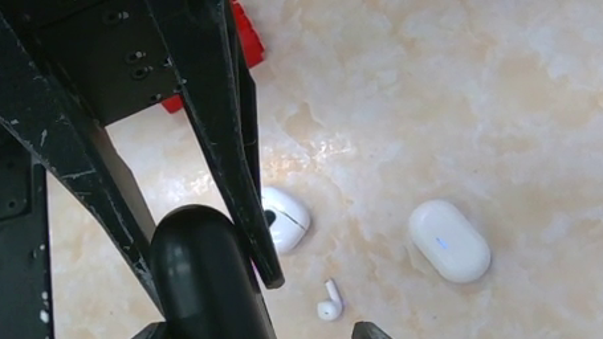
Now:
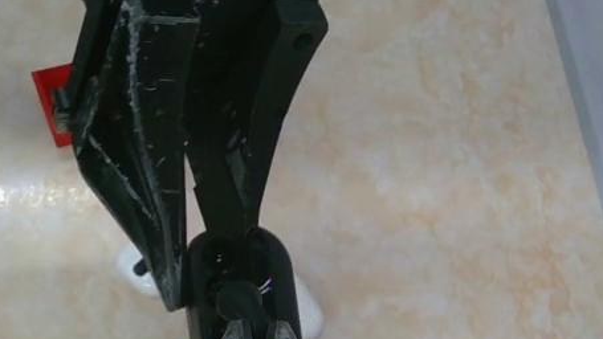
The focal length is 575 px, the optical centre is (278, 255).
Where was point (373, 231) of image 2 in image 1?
[549, 128]
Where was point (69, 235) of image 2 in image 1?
[193, 201]
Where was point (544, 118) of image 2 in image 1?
out of view
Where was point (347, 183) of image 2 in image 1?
[506, 74]
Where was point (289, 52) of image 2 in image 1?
moved
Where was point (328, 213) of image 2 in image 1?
[483, 119]
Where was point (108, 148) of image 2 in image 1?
moved
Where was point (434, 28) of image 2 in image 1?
out of view
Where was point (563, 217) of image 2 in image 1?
out of view
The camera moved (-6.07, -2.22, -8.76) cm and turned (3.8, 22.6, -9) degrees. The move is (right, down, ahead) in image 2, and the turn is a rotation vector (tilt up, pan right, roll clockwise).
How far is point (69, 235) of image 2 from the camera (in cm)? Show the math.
In image 1: (193, 201)
Lens distortion: small
Corrected for the turn = (193, 201) rotated by (-3.8, -22.6, 9) degrees = (-57, 200)
Disparity in x = -57 − 69 = -126 px
Pixels from centre = -57 − 278 = -335 px
Depth = (focal length × move right − pixels from centre × move ahead) / disparity = (575 × (-6.07) − (-335) × (-8.76)) / (-126) = (-3490.25 − 2934.6) / (-126) = -6424.85 / (-126) = 51.0 cm
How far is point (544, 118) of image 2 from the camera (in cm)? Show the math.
In image 1: out of view, so can't triangulate
Depth ≈ 65.4 cm
